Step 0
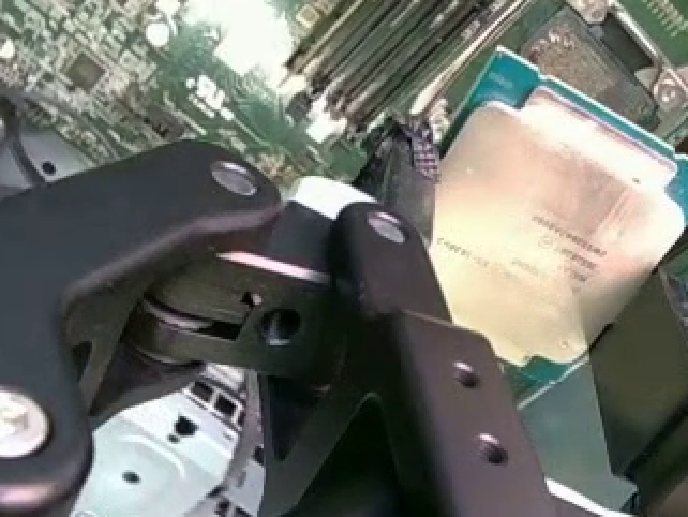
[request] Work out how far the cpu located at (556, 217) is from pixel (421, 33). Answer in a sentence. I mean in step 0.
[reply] Between the cpu located at (556, 217) and pixel (421, 33), the distance is 178mm.
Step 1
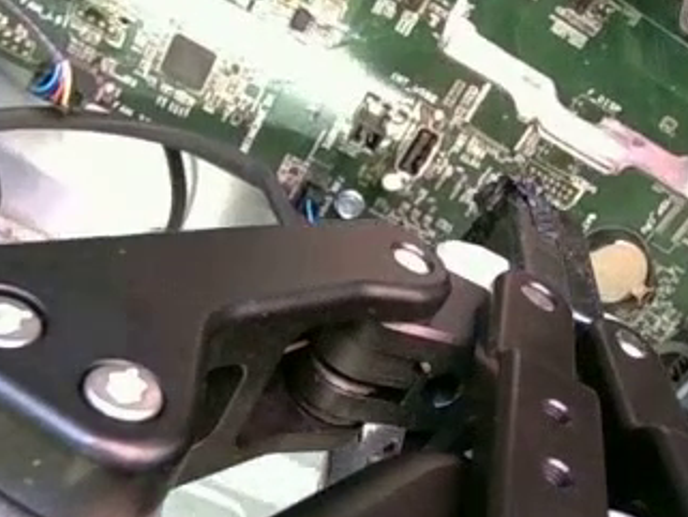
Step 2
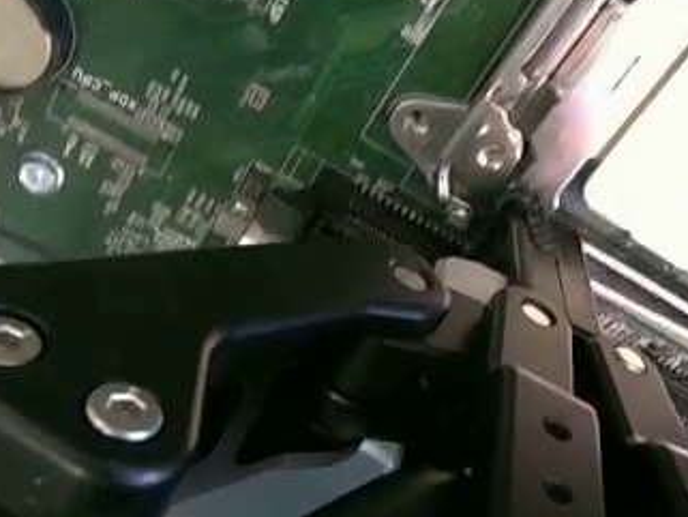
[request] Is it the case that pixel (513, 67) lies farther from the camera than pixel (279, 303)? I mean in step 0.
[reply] yes
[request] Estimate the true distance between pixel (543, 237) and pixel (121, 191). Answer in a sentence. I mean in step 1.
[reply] Pixel (543, 237) and pixel (121, 191) are 142mm apart.
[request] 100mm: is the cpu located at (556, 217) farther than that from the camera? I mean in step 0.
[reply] yes
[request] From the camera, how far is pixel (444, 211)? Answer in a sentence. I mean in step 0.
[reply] Measured from the camera, pixel (444, 211) is 146mm away.
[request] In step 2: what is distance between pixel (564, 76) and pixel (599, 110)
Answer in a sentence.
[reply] The segment joining pixel (564, 76) and pixel (599, 110) has a length of 8mm.
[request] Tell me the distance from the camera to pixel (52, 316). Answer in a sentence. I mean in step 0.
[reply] From the lens, pixel (52, 316) is about 80mm away.
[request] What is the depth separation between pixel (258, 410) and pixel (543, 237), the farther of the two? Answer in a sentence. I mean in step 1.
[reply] The offset in depth of pixel (543, 237) relative to pixel (258, 410) is 40mm.
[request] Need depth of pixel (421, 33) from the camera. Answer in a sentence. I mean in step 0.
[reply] From the lens, pixel (421, 33) is about 306mm away.
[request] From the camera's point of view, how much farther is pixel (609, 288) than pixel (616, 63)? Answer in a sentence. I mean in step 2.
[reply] With pixel (616, 63) set to zero depth, pixel (609, 288) sits at 25mm.
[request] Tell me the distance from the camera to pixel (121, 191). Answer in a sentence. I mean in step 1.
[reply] Looking through the camera, pixel (121, 191) is about 254mm away.
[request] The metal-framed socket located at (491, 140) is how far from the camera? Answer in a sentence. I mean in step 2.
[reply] The distance between the lens and the metal-framed socket located at (491, 140) is 142mm.
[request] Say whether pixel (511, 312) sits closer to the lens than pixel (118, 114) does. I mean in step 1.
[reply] yes
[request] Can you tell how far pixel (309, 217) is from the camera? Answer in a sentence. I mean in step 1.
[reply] Pixel (309, 217) has a depth from the camera of 211mm.
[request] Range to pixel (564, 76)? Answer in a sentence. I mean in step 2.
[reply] The camera sees pixel (564, 76) at a depth of 134mm.
